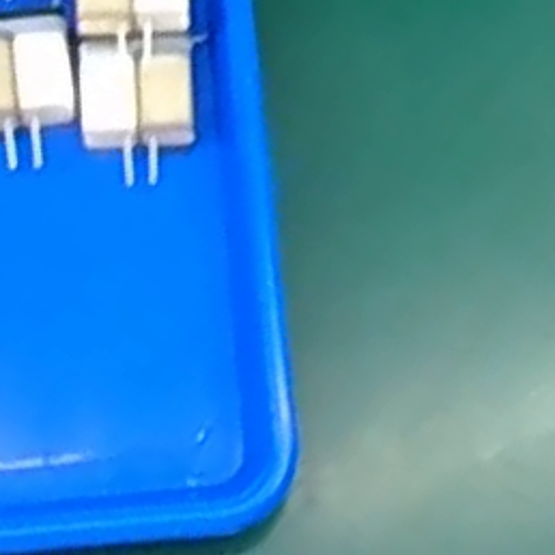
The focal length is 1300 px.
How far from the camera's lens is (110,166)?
1.793ft

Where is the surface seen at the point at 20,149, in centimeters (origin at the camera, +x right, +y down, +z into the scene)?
(-10.7, -5.4, 54.5)

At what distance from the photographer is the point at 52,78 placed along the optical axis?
21.45 inches

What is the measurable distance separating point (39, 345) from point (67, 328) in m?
0.013

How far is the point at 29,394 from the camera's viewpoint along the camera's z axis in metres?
0.536

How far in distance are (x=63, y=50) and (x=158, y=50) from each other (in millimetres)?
41

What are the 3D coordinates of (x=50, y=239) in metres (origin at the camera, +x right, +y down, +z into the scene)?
(-0.095, -0.016, 0.548)

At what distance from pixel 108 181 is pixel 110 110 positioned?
0.098 feet

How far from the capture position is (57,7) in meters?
0.559

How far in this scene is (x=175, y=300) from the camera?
0.539 metres

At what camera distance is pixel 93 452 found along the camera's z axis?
523 mm

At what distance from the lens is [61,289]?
0.546 meters

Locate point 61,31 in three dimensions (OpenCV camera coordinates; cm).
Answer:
(-9.2, -10.5, 55.3)

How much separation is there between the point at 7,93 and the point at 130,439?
0.501ft

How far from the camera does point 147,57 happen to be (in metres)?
0.542

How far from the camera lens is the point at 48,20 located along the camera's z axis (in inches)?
21.78

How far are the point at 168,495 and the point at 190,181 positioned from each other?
0.424 feet

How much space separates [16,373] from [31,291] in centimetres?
3.4
